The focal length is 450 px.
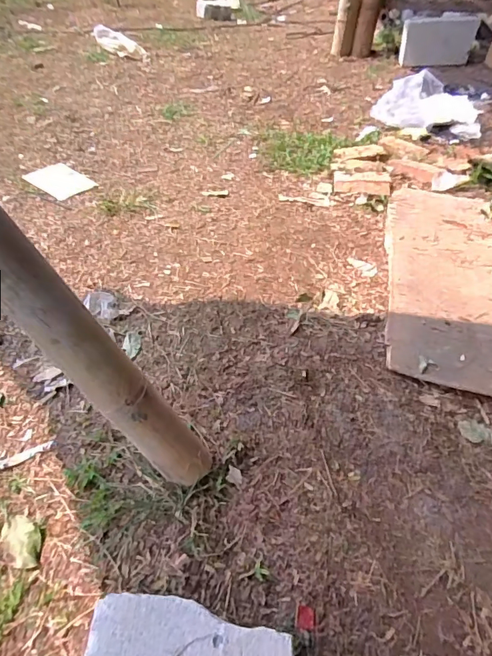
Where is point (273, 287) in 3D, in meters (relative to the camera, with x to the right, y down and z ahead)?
(0.057, -0.085, 0.940)

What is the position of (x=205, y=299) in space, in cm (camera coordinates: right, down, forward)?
(-8.3, -5.9, 91.3)

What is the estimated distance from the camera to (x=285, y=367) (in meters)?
0.778

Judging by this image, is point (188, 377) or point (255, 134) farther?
point (255, 134)

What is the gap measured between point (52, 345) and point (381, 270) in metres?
0.761

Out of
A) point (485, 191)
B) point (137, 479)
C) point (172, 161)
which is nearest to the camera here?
point (137, 479)

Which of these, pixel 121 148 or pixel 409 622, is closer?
pixel 409 622

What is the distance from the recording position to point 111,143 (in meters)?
1.618

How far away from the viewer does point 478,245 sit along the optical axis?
1089 millimetres

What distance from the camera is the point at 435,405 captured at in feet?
2.454

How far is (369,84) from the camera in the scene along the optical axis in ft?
6.821

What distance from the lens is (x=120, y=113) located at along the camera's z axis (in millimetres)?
1811

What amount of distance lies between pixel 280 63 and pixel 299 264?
69.58 inches

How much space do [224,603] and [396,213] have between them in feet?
3.285

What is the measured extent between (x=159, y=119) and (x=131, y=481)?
5.062ft

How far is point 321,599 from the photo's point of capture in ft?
1.760

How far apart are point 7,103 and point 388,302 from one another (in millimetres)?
1724

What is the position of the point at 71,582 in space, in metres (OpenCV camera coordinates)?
(-0.212, 0.310, 0.542)

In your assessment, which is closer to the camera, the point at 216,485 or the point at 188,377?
the point at 216,485

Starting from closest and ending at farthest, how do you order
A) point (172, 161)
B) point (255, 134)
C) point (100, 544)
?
1. point (100, 544)
2. point (172, 161)
3. point (255, 134)

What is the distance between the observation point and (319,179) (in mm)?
1364

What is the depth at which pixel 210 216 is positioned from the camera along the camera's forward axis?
3.785 feet

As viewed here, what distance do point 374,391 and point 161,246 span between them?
1.981 feet
